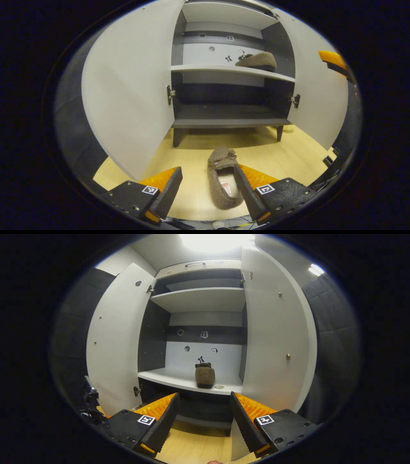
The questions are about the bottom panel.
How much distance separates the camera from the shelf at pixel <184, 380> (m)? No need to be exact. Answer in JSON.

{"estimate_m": 0.43}

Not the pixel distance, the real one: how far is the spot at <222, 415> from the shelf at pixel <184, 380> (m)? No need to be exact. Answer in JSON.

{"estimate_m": 0.27}

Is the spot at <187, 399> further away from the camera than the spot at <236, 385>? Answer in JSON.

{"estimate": true}

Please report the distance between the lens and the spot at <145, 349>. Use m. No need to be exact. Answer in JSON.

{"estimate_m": 0.46}

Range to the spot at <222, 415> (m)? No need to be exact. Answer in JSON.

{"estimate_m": 0.39}

